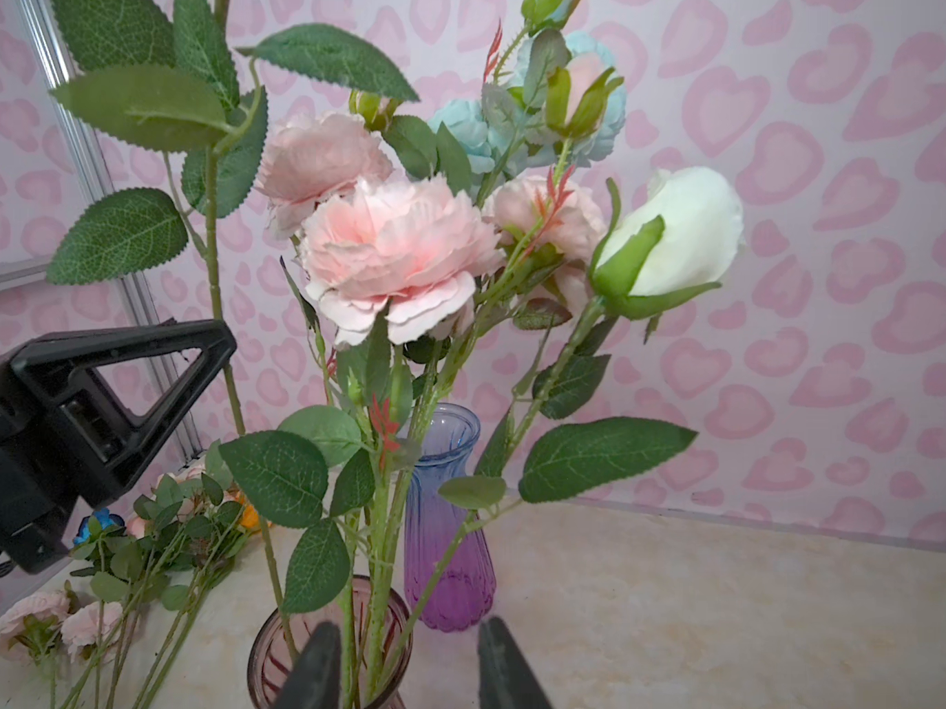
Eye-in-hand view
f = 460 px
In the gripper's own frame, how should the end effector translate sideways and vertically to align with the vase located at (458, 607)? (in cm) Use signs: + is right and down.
5.9, 33.1
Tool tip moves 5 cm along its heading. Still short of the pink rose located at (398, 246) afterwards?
yes
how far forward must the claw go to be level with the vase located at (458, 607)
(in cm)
27.3
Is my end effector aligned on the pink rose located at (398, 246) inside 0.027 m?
no
